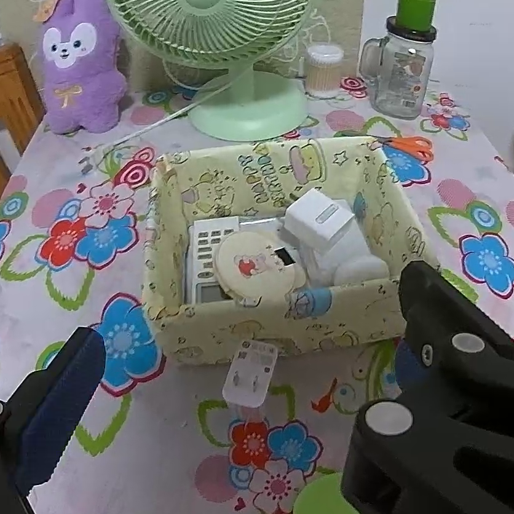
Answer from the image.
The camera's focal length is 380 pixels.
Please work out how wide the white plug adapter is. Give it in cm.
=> About 2.9 cm
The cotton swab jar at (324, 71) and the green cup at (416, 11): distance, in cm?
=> About 16.8 cm
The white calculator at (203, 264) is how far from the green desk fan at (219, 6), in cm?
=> About 24.1 cm
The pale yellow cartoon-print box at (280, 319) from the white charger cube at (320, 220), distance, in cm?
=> About 10.5 cm
